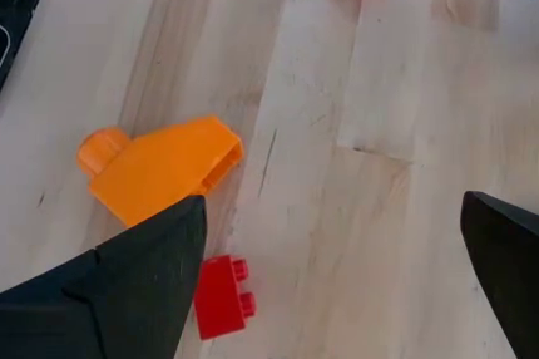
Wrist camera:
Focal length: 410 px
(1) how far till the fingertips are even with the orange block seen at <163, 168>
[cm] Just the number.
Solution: 7.6
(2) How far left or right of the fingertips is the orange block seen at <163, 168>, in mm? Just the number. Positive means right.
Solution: -75
